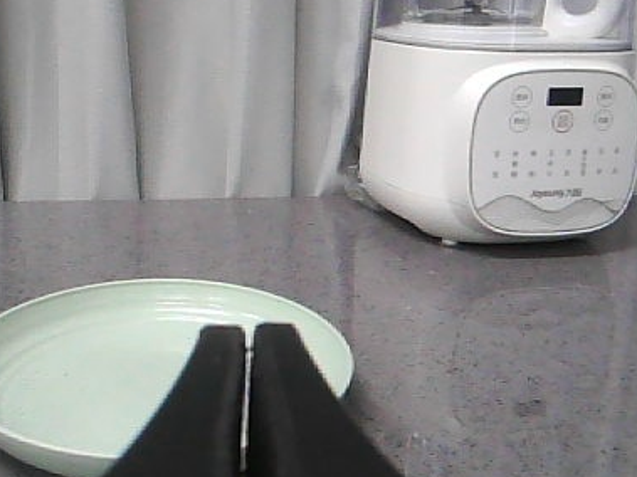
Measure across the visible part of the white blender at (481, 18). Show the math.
True span ≈ 22.8 cm
Edges: (376, 14), (631, 24)
Span in pixels = √((631 - 376)² + (24 - 14)²) = 255 px
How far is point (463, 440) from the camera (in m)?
0.410
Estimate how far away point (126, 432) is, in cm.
39.4
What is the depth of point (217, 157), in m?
0.844
